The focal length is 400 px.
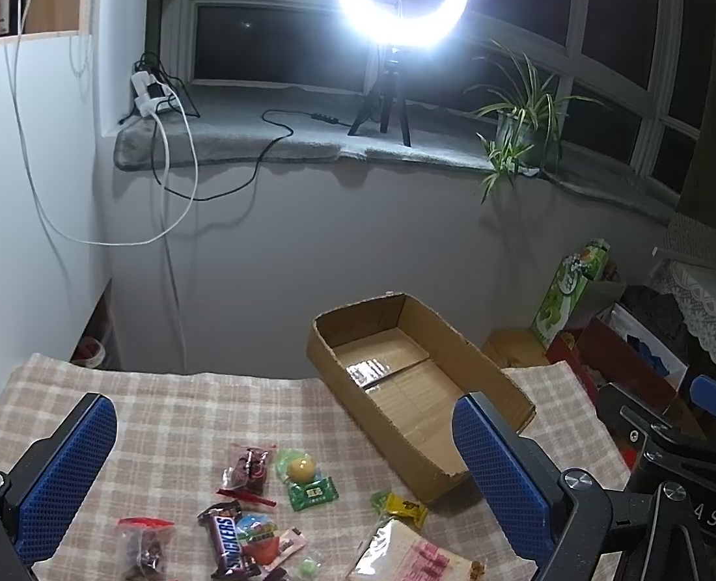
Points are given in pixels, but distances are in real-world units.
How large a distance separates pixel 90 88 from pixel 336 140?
469mm

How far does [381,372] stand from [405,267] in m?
0.420

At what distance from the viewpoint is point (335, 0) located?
3.751 ft

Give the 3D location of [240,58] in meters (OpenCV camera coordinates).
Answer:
(-0.390, -0.834, 1.217)

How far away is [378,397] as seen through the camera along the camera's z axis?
0.475m

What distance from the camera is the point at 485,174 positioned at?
800 mm

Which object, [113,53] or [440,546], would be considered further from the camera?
[113,53]

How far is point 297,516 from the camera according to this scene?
0.334 m

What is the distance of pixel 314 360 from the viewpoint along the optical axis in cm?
49.0

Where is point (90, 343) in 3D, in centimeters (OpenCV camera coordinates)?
(-57.5, 12.1, 72.4)

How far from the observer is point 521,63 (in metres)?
1.390

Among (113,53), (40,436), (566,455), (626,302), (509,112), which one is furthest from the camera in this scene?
(626,302)

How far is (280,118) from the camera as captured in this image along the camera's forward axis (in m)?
0.815

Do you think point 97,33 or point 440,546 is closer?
point 440,546

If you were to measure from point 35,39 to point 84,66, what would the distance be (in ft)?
0.589

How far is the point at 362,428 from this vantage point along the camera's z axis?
438 millimetres

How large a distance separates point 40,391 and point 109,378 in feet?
0.304

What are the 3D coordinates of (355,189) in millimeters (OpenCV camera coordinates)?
(-3, -196, 766)

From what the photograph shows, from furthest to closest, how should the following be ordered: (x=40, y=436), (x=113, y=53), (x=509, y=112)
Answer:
(x=509, y=112), (x=113, y=53), (x=40, y=436)

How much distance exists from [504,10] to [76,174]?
162.7 cm

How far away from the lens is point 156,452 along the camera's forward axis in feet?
1.139

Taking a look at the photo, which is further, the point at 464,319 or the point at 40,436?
the point at 464,319

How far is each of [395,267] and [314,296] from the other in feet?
0.626
